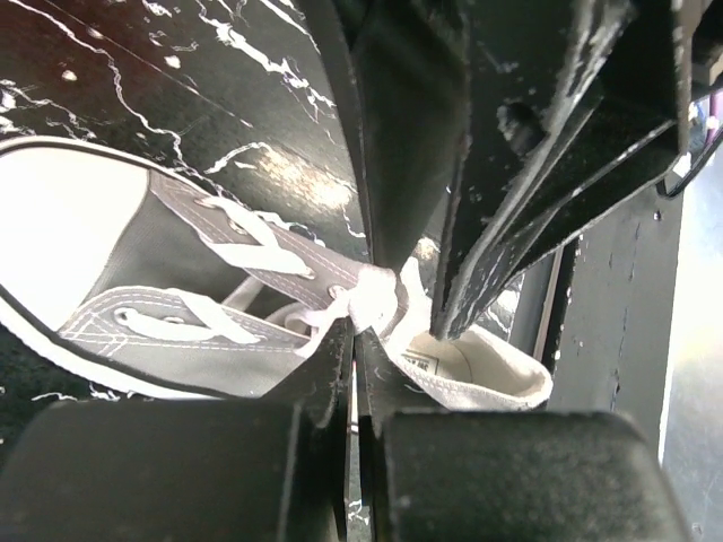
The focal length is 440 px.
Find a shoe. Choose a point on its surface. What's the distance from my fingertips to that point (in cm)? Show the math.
Where the fingertips would meet: pixel (357, 332), depth: about 14.9 cm
Shoe: pixel (162, 290), depth: about 16.0 cm
Ahead = object depth - fingertip depth = 16.0 - 14.9 = 1.1 cm
Right of the fingertips: about -7.2 cm
Down from the fingertips: about -1.4 cm
Distance = sqrt(ahead^2 + right^2 + down^2) = sqrt(1.1^2 + (-7.2)^2 + (-1.4)^2) = 7.4 cm
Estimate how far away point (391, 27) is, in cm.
9.8
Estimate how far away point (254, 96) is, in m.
0.246
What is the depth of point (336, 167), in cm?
26.2
